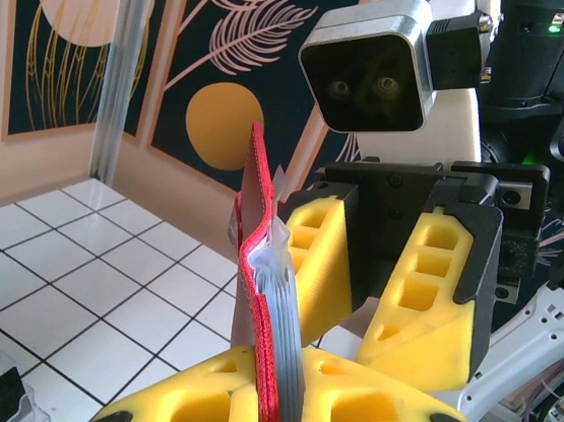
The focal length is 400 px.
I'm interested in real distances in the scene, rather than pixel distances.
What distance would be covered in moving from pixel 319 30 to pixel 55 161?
0.826m

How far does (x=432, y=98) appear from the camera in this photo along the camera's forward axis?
0.152m

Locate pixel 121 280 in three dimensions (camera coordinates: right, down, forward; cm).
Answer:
(-26.7, 11.6, 65.5)

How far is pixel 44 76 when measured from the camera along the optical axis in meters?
0.699

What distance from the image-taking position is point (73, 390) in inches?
18.44

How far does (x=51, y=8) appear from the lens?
649 mm

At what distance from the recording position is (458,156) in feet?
0.567

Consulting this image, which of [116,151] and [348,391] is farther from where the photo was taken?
[116,151]

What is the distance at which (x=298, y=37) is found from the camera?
714mm

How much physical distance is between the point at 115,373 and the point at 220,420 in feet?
1.699

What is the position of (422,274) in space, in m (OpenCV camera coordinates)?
(0.045, 0.020, 0.130)

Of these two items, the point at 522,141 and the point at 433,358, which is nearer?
the point at 433,358

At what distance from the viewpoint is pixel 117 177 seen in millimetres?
942

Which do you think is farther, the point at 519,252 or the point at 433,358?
the point at 519,252

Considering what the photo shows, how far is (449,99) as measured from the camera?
0.158 m

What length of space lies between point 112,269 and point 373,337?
2.079ft

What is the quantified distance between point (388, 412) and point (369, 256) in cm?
12.7
